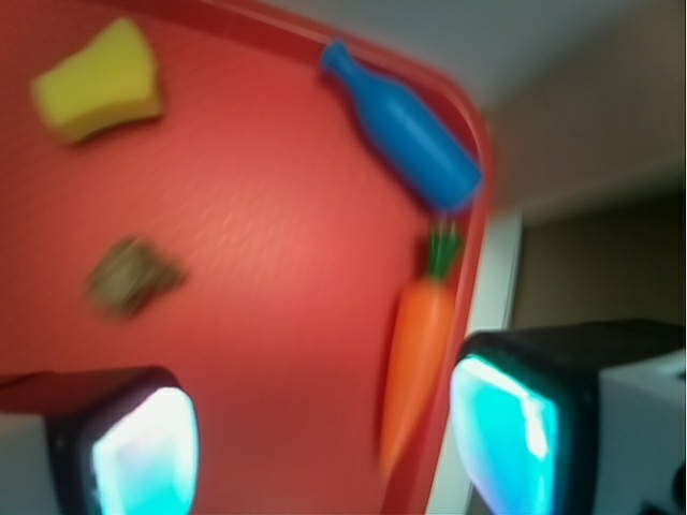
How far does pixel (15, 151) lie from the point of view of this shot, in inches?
6.9 inches
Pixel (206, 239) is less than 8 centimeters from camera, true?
no
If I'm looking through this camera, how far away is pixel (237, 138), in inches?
7.9 inches
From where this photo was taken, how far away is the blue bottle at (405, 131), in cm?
19.4 centimeters
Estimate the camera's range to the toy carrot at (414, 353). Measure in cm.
19.1 centimeters
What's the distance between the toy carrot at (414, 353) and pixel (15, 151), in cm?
24.2 centimeters
